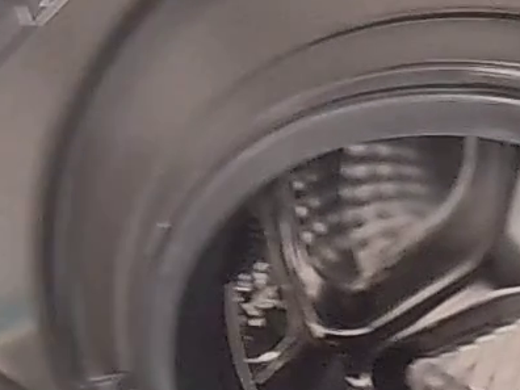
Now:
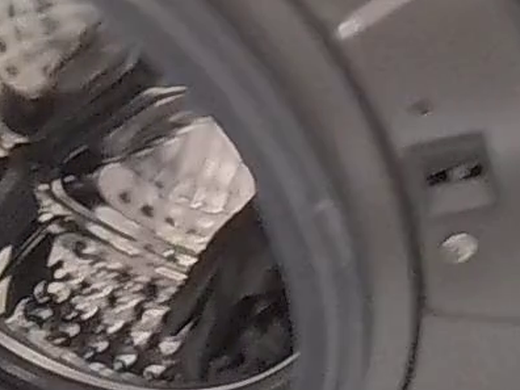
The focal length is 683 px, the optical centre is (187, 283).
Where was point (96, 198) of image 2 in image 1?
out of view
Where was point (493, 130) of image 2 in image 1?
out of view
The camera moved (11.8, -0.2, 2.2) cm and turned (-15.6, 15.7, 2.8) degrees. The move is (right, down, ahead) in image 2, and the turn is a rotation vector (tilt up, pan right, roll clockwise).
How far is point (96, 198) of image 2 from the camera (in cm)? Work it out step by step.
In image 1: out of view, so can't triangulate
Depth ≈ 63.4 cm
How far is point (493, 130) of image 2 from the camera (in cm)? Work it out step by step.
In image 1: out of view, so can't triangulate
Depth ≈ 15.3 cm
